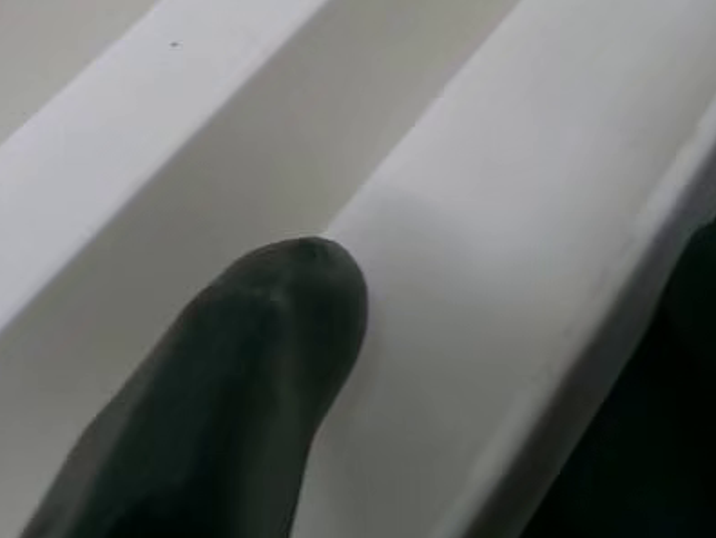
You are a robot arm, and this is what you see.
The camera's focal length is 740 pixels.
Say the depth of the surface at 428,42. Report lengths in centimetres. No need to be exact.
13
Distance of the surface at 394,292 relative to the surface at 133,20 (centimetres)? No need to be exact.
12
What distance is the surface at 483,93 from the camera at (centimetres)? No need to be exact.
13
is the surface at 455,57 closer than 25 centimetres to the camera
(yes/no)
yes
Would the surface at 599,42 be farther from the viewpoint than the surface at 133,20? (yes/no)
no
